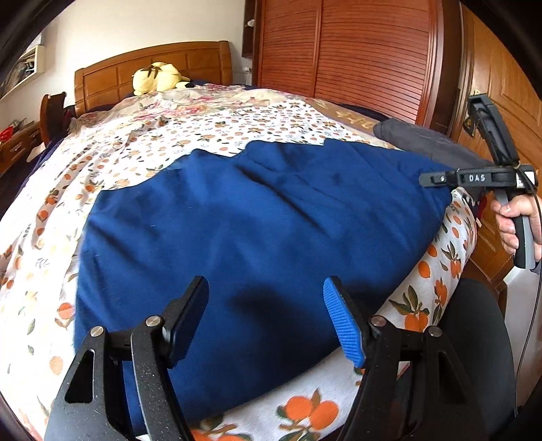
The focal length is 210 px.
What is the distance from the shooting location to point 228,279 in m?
0.15

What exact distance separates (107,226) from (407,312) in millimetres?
316

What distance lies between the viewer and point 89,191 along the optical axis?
11.08 inches

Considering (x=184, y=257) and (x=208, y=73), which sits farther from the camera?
(x=208, y=73)

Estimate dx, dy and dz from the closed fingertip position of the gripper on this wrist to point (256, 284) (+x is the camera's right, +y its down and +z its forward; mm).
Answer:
(-6, 5, 12)

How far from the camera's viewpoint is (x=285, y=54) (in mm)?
1070

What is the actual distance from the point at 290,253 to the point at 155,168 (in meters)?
0.32

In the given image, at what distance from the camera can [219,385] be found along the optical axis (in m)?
0.09

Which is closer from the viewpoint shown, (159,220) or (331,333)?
(331,333)

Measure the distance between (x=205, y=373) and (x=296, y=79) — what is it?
4.825 ft

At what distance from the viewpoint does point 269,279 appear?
0.481 ft

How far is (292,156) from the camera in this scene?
0.32 meters

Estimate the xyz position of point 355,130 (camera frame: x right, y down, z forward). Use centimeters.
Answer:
(29.3, -31.8, 58.6)

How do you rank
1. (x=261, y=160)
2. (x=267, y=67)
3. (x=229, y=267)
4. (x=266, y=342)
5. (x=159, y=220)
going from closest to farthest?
(x=266, y=342)
(x=229, y=267)
(x=159, y=220)
(x=261, y=160)
(x=267, y=67)

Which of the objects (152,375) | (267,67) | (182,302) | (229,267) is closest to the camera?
(152,375)

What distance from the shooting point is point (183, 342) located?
0.232 ft

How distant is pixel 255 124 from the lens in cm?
56.6

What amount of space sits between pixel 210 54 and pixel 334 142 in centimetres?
179.9

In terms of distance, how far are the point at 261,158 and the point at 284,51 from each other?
1.34 m

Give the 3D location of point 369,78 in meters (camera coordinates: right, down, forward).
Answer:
(0.483, -0.693, 0.699)

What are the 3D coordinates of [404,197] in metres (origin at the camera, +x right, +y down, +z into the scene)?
(0.174, -0.038, 0.218)

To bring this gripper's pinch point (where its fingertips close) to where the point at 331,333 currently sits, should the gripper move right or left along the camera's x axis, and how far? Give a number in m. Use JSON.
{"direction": "right", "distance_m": 0.044}

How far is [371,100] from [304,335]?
102.8 centimetres

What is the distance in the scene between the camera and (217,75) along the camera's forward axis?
4.844 ft

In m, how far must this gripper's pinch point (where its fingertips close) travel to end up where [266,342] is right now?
0.04

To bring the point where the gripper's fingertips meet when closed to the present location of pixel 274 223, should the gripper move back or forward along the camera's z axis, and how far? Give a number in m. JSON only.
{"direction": "forward", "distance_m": 0.056}
